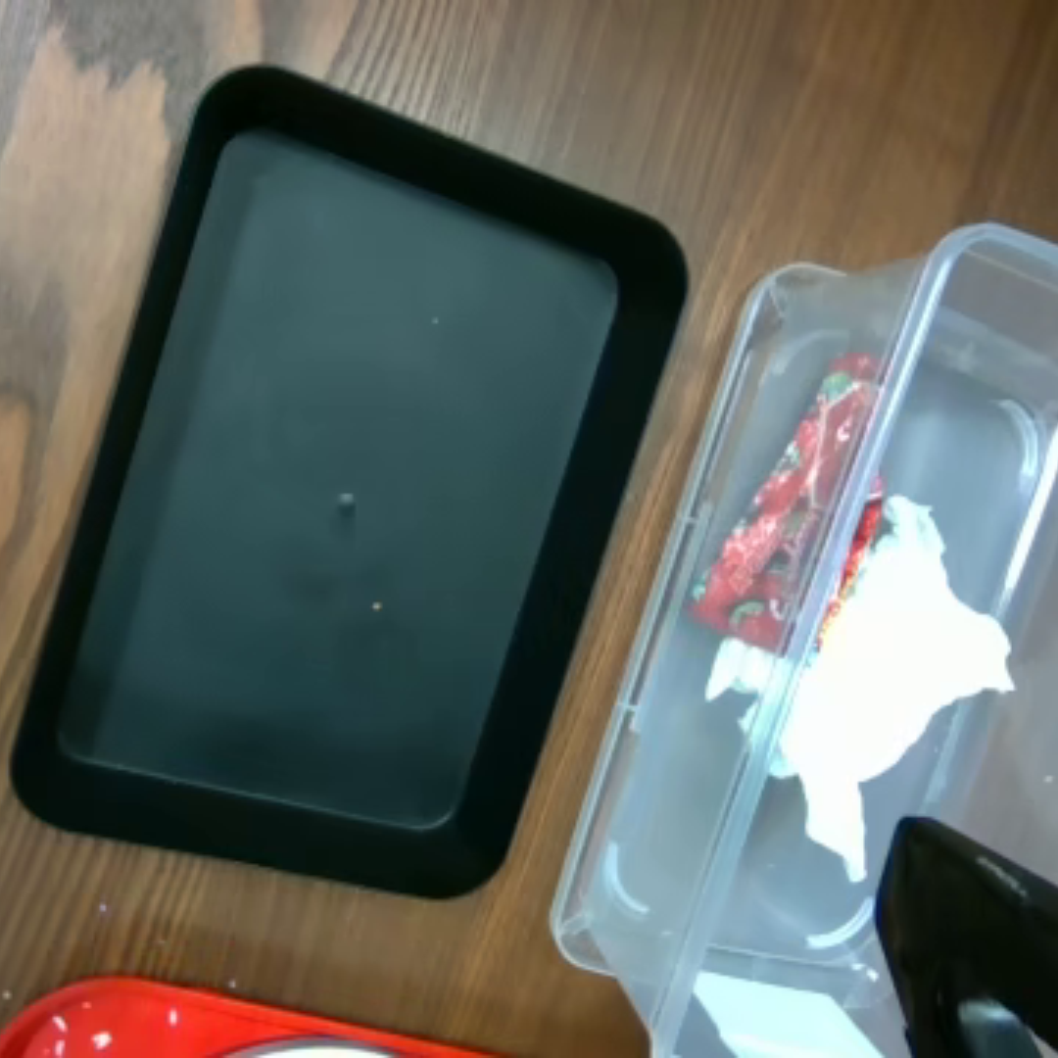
narrower than 500 millimetres, the black tray @ column 407, row 318? True or false? true
Guess the length of the black tray @ column 407, row 318. Reply in plain English. Somewhere around 290 millimetres.
